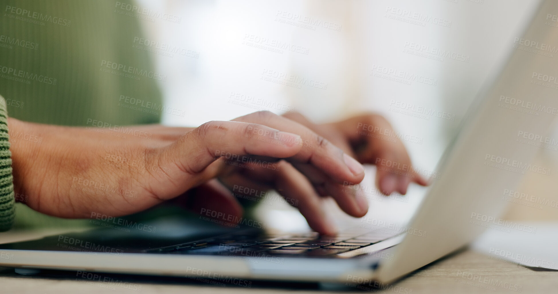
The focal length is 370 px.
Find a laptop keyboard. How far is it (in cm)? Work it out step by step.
Pixel: (281, 243)
Edges: (147, 250), (397, 232)
Size in pixels = sqrt((397 - 147)^2 + (250 - 232)^2) = 251 px
Actual size ≈ 13.0 cm
Distance from the camera = focal length * actual size / size in pixels = 370 * 13.0 / 251 = 19.2 cm
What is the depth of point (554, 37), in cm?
14.1
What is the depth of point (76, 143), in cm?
27.9
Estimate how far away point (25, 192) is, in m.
0.27
